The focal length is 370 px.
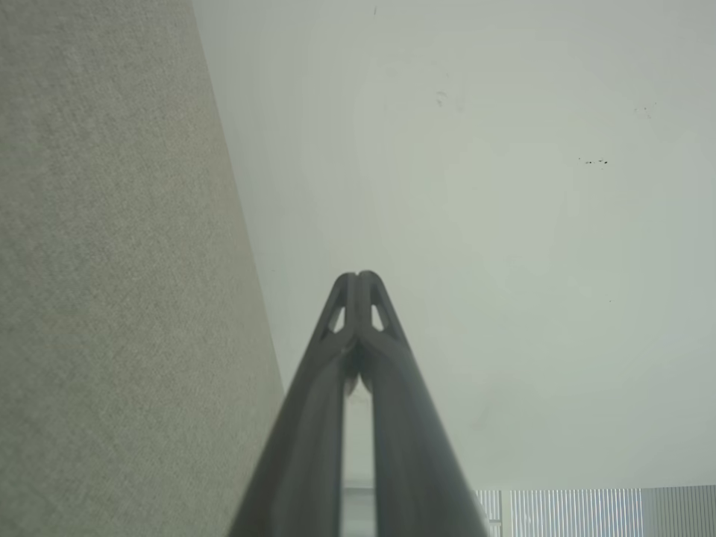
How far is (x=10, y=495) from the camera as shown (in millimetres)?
138

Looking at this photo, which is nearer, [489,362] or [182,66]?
[182,66]

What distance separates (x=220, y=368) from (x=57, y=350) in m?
0.153

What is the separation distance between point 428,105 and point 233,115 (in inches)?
10.97

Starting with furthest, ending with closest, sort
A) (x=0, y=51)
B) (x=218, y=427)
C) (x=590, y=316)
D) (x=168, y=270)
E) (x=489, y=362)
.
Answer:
(x=489, y=362)
(x=590, y=316)
(x=218, y=427)
(x=168, y=270)
(x=0, y=51)

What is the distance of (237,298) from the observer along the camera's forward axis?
340 mm

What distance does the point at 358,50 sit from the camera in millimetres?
469

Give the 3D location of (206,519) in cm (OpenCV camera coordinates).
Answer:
(-11.5, 19.0, 28.0)

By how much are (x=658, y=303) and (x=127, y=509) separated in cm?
87.0

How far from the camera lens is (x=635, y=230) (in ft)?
1.967

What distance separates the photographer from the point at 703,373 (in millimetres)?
747

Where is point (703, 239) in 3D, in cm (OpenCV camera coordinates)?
(60.5, -5.1, 59.1)

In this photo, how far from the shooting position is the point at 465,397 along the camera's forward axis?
0.892m

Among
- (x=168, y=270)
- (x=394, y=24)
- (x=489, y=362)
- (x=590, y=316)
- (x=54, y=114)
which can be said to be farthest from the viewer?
(x=489, y=362)

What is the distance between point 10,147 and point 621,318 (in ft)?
2.943

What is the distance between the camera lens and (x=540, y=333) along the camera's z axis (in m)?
0.754

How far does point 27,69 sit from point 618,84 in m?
0.619

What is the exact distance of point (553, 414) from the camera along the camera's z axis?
87.2 cm

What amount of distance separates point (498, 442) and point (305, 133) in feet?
3.129

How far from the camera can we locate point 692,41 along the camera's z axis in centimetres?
43.2

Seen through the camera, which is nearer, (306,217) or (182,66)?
(182,66)

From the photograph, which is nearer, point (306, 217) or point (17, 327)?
point (17, 327)

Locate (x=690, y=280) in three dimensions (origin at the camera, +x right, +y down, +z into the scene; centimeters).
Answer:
(62.6, 2.3, 64.1)
